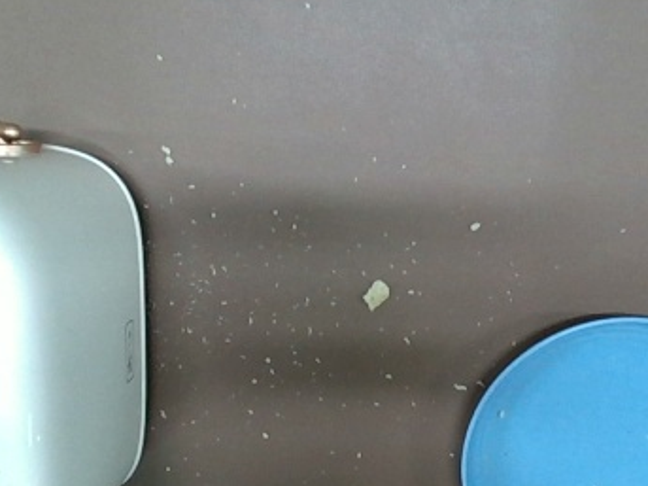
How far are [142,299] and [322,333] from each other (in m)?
0.115

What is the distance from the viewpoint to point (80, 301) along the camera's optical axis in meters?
0.366

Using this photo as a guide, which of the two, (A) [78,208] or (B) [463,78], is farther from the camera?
(B) [463,78]

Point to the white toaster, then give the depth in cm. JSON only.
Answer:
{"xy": [27, 318], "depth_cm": 32.1}

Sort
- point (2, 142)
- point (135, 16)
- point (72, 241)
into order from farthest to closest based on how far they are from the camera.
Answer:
point (135, 16)
point (2, 142)
point (72, 241)

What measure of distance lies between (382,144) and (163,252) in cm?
15.4

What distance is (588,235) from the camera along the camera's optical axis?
0.450 metres

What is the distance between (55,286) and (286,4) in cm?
21.1

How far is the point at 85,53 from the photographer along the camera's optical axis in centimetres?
44.8

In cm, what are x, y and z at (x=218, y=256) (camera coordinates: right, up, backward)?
(-6.7, -0.9, -46.7)

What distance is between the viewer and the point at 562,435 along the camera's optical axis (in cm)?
47.1

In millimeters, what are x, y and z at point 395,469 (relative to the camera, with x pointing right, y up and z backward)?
(49, -155, -489)

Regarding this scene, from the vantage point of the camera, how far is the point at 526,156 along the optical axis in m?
0.443

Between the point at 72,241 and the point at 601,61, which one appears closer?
the point at 72,241

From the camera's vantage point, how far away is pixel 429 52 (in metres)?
0.435

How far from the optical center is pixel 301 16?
1.431ft

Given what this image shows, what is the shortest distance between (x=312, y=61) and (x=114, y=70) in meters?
0.119

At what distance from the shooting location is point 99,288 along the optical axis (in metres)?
0.388
